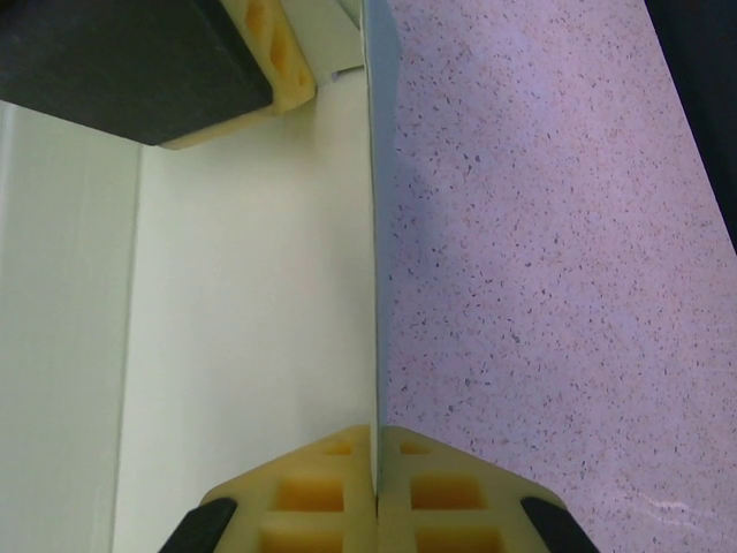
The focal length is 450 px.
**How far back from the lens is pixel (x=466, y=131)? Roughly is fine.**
around 265 millimetres

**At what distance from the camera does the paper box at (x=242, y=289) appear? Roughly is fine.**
around 136 millimetres

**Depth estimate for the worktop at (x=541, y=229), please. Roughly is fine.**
around 288 millimetres

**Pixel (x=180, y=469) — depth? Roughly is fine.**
around 137 millimetres

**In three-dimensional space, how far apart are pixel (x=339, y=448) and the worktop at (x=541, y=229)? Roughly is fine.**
around 245 millimetres

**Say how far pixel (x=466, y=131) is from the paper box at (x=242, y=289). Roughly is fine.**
around 184 millimetres

